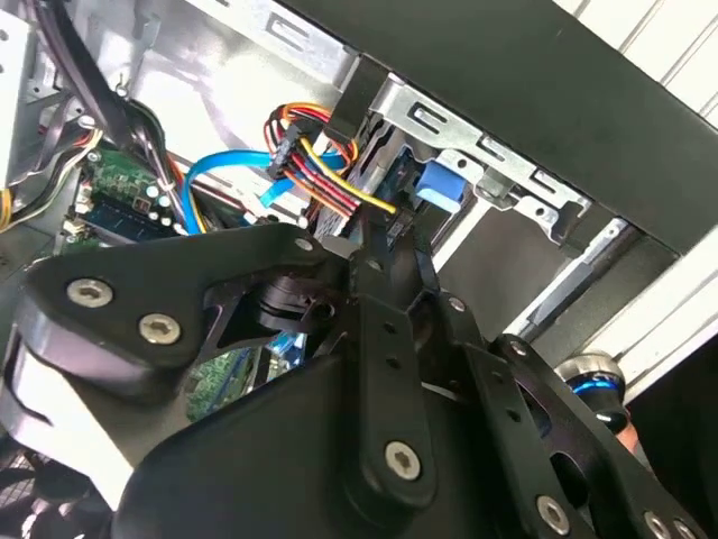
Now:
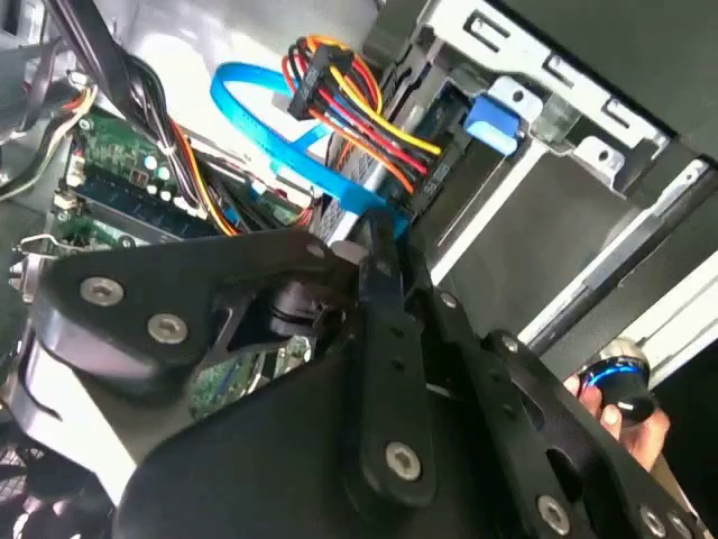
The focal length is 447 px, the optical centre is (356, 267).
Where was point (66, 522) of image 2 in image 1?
[71, 523]
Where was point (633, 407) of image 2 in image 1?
[611, 419]
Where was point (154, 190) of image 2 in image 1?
[155, 216]
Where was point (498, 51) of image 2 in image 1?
[438, 132]
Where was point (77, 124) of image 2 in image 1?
[86, 156]
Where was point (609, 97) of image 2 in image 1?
[536, 168]
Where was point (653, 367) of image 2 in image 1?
[629, 382]
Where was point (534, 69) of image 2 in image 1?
[470, 146]
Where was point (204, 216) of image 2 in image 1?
hidden
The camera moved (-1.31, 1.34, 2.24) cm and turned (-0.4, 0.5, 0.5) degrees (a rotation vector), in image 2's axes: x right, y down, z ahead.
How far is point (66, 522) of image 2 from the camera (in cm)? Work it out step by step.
In image 1: (71, 523)
Lens distortion: small
With the camera's turn undone = (71, 523) rotated by (0.4, -0.5, -0.5) degrees = (69, 523)
Parallax in x = 69 − 66 = 3 px, too small to triangulate
Estimated depth ≈ 29.9 cm
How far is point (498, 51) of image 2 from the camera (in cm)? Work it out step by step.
In image 1: (438, 132)
Lens distortion: small
With the camera's turn undone = (438, 132) rotated by (0.4, -0.5, -0.5) degrees = (433, 128)
Parallax in y = 128 − 51 = 77 px
Pixels from centre = 128 − 267 = -139 px
Depth = (focal length × move down − pixels from centre × move ahead) ÷ parallax = (447 × 1.34 − (-139) × 2.24) ÷ 77 = (598.98 − (-311.36)) ÷ 77 = 910.34 ÷ 77 = 11.8 cm
